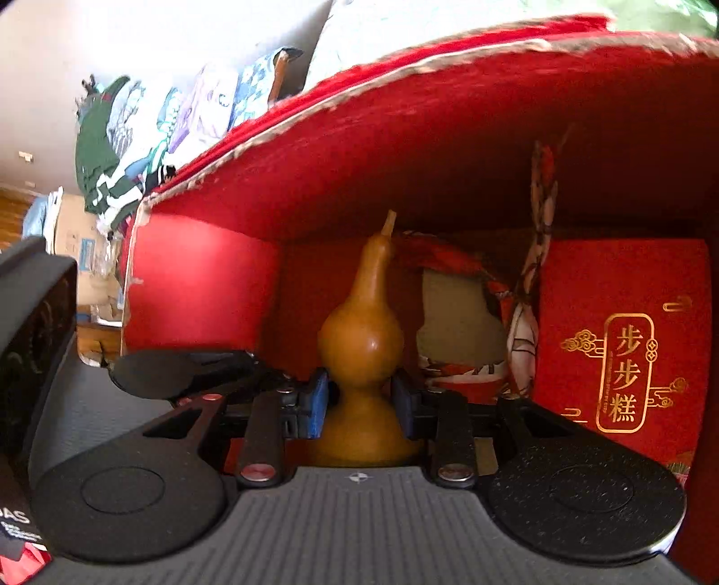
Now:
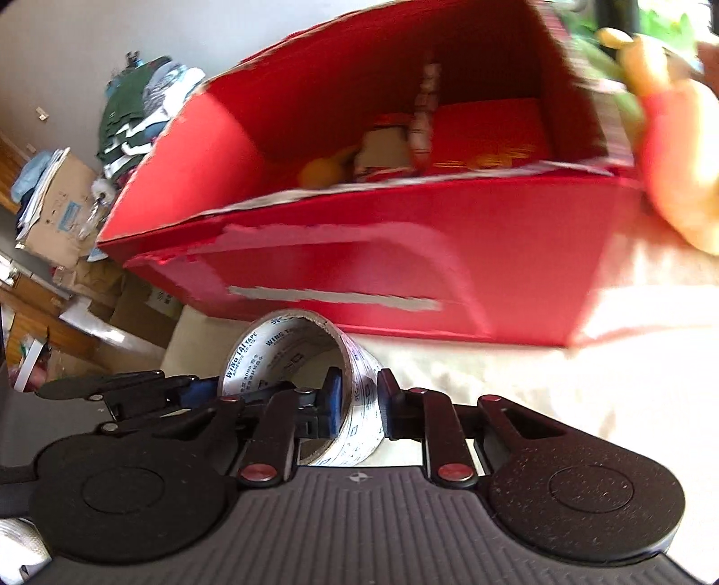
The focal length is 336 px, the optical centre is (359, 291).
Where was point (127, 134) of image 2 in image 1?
[107, 185]
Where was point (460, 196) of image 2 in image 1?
moved
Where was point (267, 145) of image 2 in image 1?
[270, 237]
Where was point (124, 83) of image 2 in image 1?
[84, 126]
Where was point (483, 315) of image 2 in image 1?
out of view
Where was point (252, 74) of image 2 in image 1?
[204, 191]
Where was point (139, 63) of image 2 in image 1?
[99, 88]
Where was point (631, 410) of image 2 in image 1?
out of view
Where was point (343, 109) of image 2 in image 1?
[373, 212]
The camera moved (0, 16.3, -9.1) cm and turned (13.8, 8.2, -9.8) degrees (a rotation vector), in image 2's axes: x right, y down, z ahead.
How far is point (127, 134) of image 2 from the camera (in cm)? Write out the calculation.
Match in image 1: (107, 185)
Lens distortion: too large to triangulate
Estimated depth ≈ 52.4 cm
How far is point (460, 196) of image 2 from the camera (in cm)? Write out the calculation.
Match in image 1: it moved, so can't triangulate
Estimated depth ≈ 7.8 cm
